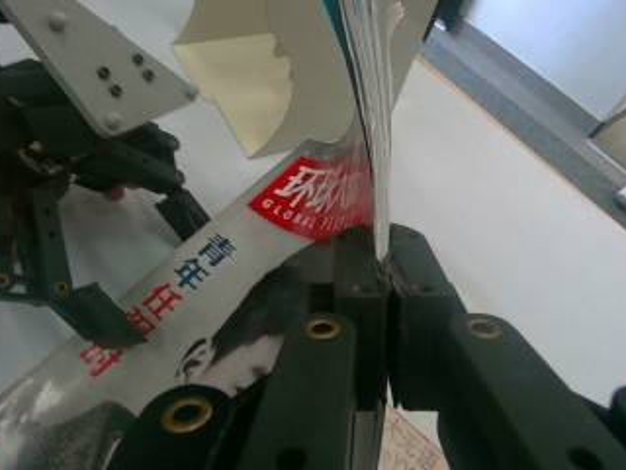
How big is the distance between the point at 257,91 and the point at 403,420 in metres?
0.30

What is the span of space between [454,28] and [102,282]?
1.98 metres

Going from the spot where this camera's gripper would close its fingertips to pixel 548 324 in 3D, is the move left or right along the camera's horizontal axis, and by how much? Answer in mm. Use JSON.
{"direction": "right", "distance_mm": 156}

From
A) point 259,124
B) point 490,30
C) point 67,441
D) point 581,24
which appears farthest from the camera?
point 490,30

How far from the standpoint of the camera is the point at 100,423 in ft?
0.72

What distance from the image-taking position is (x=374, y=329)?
0.08 meters

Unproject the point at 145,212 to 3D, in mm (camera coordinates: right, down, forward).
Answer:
(-114, -15, 298)

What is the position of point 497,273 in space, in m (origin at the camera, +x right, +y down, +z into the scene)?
(0.142, 0.029, 0.317)

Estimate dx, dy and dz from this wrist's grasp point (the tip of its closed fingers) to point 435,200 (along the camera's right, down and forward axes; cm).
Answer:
(8.7, -3.5, 23.9)

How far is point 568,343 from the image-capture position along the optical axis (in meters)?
0.29

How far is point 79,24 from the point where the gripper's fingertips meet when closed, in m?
0.15

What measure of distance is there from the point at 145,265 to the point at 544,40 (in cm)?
179.3

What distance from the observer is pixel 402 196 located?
13.68 inches

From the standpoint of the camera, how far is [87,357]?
23.6 centimetres

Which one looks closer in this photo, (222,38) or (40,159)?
(40,159)

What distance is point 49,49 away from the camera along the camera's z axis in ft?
0.53

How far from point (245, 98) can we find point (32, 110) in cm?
22.3

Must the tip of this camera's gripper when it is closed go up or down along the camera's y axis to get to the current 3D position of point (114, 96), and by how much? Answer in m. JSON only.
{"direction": "up", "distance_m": 0.062}

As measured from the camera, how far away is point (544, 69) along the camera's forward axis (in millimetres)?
1609

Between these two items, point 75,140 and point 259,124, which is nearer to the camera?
point 75,140

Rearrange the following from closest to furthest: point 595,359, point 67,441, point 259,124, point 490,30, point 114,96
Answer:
point 114,96
point 67,441
point 595,359
point 259,124
point 490,30

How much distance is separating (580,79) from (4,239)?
6.083ft

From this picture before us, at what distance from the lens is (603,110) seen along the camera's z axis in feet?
4.97

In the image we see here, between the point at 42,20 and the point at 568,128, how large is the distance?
1.84m

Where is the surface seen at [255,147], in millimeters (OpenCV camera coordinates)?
(-46, -71, 351)

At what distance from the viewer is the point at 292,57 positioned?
0.28 m

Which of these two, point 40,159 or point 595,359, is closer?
point 40,159
